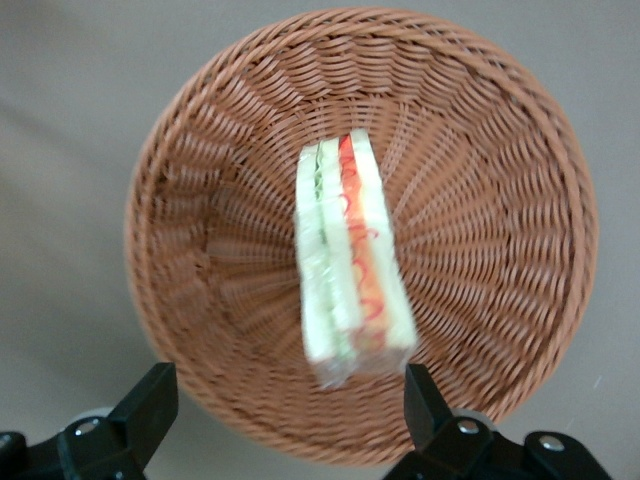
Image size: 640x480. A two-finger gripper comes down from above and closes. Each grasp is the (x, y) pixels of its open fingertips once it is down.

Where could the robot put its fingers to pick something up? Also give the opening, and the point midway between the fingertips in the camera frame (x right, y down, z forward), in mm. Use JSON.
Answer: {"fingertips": [[289, 329], [429, 300]], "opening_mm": 73, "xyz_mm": [18, 36, 197]}

